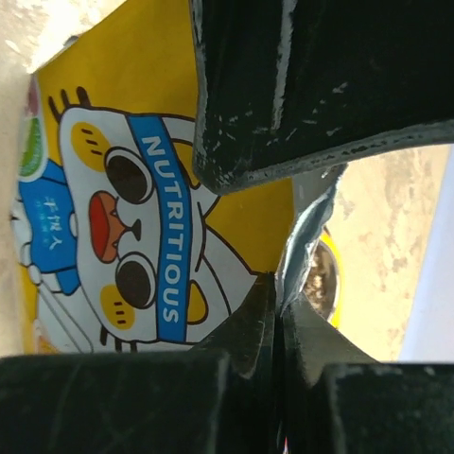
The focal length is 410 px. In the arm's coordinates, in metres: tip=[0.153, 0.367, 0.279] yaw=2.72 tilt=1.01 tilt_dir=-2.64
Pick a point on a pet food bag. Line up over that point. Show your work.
Pet food bag: pixel (146, 253)
Spot straight below the gripper: (222, 290)
Gap right in the image: about -0.015 m
Gap up in the image: about 0.013 m
Image right, in the arm's axes = (cos(yaw), sin(yaw)) = (cos(2.72), sin(2.72)) = (-0.912, 0.409)
Image up, in the arm's axes = (-sin(yaw), cos(yaw)) = (-0.409, -0.912)
Move = gap right * image right + gap up * image up = -0.015 * (-0.912, 0.409) + 0.013 * (-0.409, -0.912) = (0.008, -0.018) m
Target = tip + move = (0.153, 0.367) + (0.008, -0.018) = (0.161, 0.349) m
Distance to move = sqrt(0.008^2 + (-0.018)^2) = 0.01970 m
Lined up before moving (within 0.02 m)? 0.01970 < 0.02, so yes
